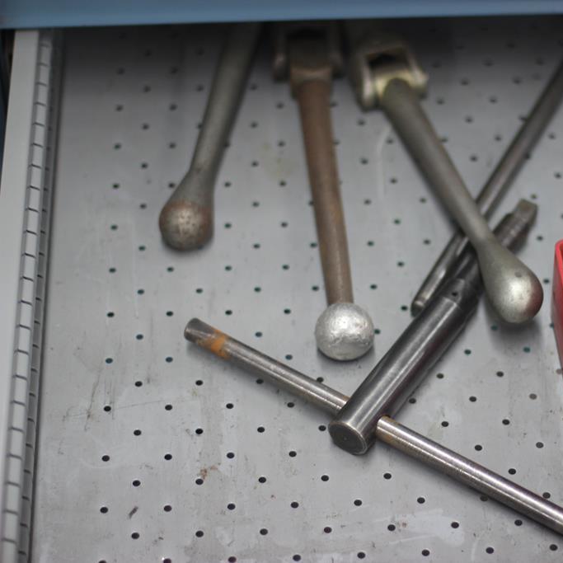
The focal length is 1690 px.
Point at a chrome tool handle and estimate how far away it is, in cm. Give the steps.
Location: (209, 146)
Edges: (177, 249), (248, 23)
Size in pixels = √((248 − 177)² + (249 − 23)²) = 237 px
Real size ≈ 13.9 cm
Depth = focal length × real size / size in pixels = 1690 × 13.9 / 237 = 99.1 cm
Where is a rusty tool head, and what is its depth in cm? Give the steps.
Location: (304, 34)
Edges: (273, 50), (340, 38)
Size in pixels = √((340 − 273)² + (50 − 38)²) = 68 px
Real size ≈ 4.2 cm
Depth = focal length × real size / size in pixels = 1690 × 4.2 / 68 = 104.4 cm
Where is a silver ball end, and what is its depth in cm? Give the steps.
Location: (344, 331)
Edges: (314, 335), (374, 328)
Size in pixels = √((374 − 314)² + (335 − 328)²) = 60 px
Real size ≈ 3.3 cm
Depth = focal length × real size / size in pixels = 1690 × 3.3 / 60 = 93.0 cm
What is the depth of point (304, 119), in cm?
101.0
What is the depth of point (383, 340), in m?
0.939
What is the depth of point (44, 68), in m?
0.981
